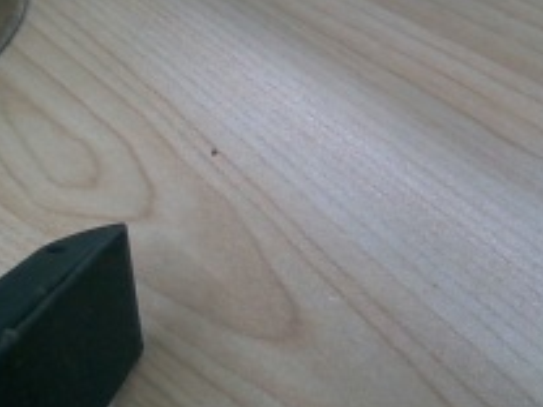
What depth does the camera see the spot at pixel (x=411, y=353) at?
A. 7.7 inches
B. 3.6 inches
B.

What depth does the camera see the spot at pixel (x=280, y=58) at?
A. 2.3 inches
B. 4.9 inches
B.

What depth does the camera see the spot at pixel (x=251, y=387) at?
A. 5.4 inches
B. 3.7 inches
B.

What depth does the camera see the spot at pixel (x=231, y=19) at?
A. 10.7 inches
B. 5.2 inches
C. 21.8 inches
B.

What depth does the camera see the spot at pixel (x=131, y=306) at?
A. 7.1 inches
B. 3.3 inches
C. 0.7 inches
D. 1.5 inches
B.

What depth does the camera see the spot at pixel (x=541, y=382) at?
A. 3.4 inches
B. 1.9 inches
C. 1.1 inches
A.

